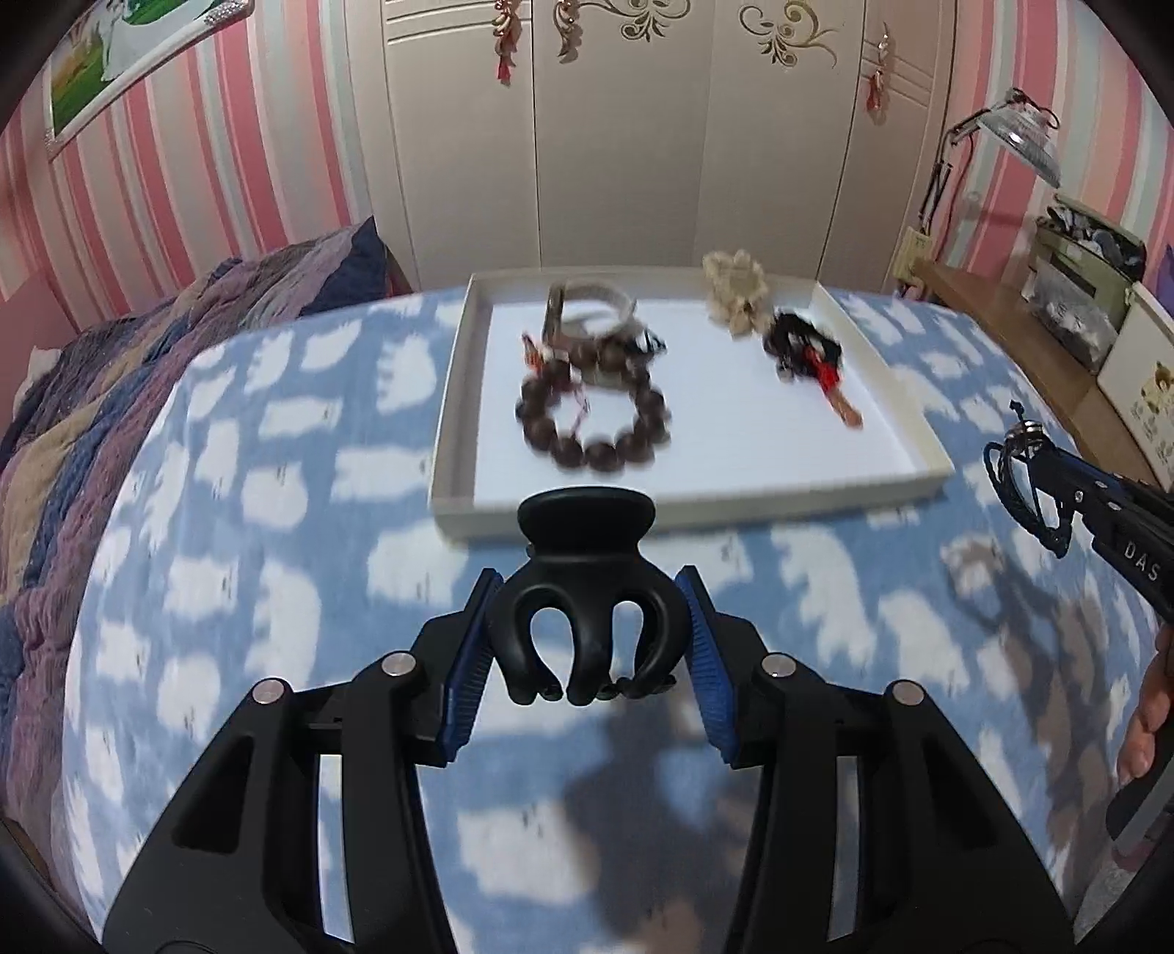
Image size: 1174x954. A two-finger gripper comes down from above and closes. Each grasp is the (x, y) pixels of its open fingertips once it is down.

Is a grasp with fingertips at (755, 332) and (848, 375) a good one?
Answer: Yes

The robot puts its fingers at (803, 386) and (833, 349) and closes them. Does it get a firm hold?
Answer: Yes

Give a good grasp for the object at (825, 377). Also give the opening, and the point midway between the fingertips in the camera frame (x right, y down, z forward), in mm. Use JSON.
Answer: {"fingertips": [[758, 335], [847, 390]], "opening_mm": 89, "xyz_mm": [176, -88, 335]}

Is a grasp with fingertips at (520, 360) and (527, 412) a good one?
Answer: No

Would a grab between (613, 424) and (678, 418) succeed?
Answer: Yes

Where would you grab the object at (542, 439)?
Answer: [[615, 416], [678, 420]]

